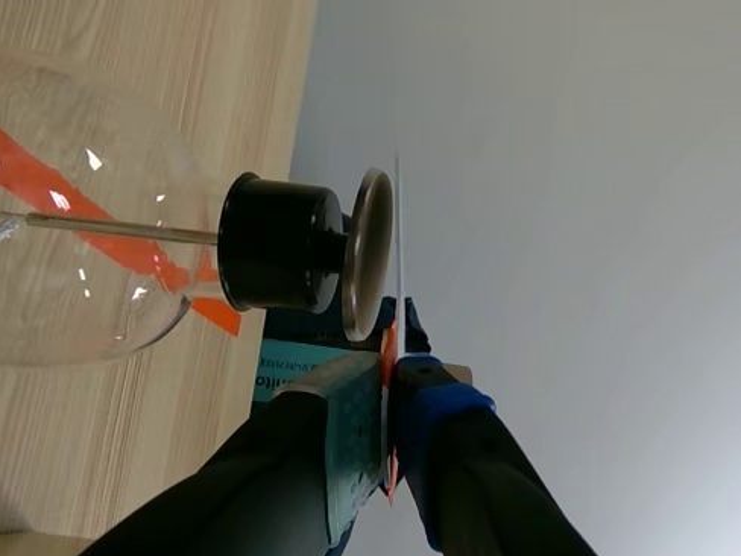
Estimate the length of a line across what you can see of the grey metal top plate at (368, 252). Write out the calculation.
True span ≈ 4.6 cm
Opposite edges: (353, 341), (381, 172)
Span in the image = √((381 - 353)² + (341 - 172)²) = 171 px
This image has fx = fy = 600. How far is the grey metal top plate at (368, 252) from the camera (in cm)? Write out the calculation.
Distance from the camera = focal length · true span / span in the image = 600 · 4.6 / 171 = 16.1 cm
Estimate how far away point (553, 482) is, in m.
1.33
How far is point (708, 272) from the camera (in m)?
1.07
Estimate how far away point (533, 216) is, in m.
1.05
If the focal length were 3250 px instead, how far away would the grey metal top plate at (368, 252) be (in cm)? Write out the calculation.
Distance from the camera = focal length · true span / span in the image = 3250 · 4.6 / 171 = 87.4 cm
